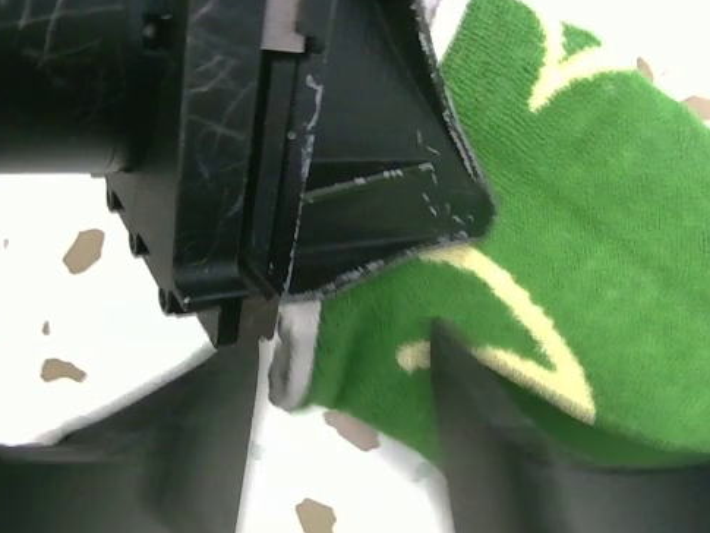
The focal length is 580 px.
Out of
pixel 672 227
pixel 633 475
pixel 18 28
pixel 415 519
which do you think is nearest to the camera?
pixel 633 475

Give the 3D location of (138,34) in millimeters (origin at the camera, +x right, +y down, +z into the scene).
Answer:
(-29, -31, 76)

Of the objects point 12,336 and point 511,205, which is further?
point 12,336

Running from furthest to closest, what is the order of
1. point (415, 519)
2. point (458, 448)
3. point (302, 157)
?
point (415, 519) → point (458, 448) → point (302, 157)

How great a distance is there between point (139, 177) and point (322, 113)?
38mm

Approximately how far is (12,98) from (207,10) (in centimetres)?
2.8

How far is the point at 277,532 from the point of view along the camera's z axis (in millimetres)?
208

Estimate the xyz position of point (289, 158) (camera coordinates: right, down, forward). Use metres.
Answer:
(-0.011, -0.017, 0.093)

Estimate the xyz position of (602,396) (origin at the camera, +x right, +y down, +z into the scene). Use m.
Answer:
(0.074, 0.039, 0.172)

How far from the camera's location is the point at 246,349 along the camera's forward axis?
0.431ft

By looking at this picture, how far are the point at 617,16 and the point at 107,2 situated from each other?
5.99 inches

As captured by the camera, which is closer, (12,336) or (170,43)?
(170,43)

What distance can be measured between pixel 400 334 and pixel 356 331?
0.042 ft

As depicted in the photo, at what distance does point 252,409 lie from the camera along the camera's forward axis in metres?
0.14

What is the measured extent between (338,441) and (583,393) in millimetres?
82

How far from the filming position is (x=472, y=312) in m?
0.17

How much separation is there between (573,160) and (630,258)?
1.32 inches

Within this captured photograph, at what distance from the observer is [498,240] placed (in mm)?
166

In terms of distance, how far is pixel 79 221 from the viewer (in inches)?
8.09

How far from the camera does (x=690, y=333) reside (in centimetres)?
16.6

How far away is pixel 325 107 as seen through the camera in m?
0.11

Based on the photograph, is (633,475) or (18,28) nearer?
(633,475)

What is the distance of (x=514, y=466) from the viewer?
77mm
